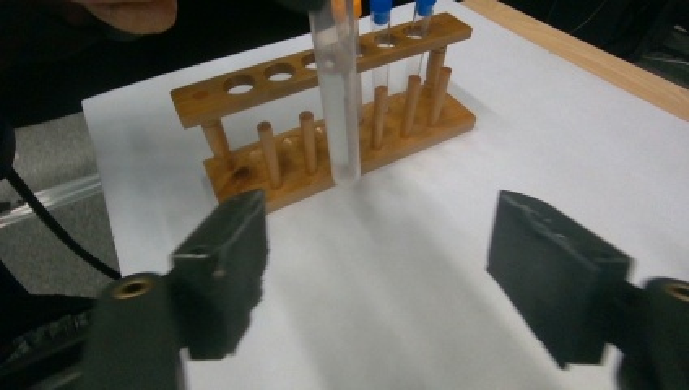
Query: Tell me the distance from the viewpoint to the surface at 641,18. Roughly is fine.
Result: 50 inches.
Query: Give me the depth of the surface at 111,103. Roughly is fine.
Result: 15 inches.
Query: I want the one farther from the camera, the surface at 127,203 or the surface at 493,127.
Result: The surface at 493,127.
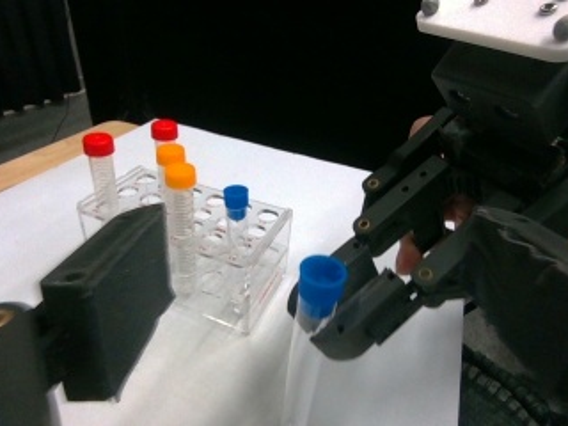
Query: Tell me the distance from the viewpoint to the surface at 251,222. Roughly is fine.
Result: 12 inches.
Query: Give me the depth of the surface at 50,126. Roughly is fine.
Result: 82 inches.
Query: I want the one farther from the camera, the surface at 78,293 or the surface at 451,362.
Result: The surface at 451,362.
